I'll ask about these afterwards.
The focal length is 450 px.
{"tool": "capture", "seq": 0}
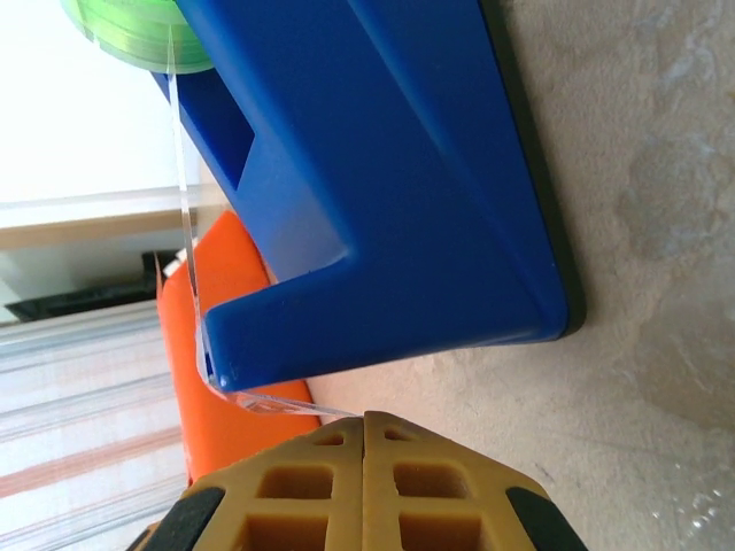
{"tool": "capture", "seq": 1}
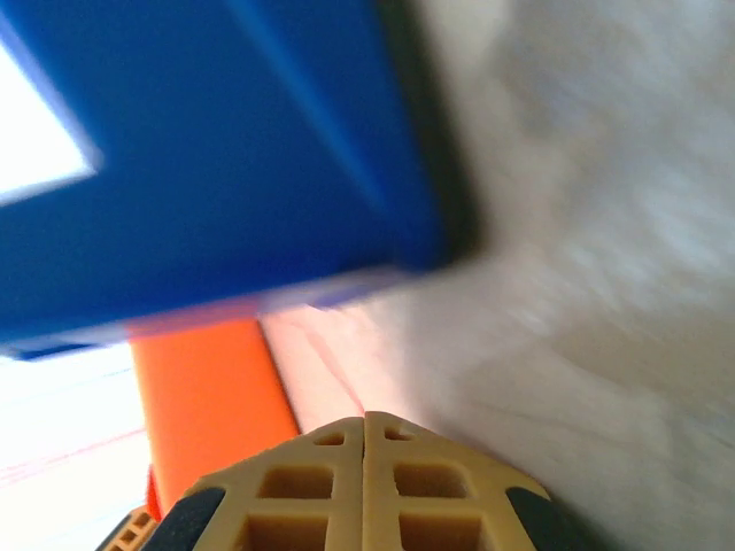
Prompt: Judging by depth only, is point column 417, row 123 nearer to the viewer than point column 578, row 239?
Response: no

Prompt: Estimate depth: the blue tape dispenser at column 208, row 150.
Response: Depth: 0.051 metres.

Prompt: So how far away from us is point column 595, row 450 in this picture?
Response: Estimated at 0.053 metres.

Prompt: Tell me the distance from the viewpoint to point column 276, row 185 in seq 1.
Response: I'd estimate 0.053 metres.

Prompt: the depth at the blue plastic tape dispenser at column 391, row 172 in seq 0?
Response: The blue plastic tape dispenser at column 391, row 172 in seq 0 sits about 0.076 metres away.

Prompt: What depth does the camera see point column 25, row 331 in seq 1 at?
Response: 0.047 metres.

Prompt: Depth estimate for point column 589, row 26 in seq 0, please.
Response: Roughly 0.076 metres from the viewpoint.

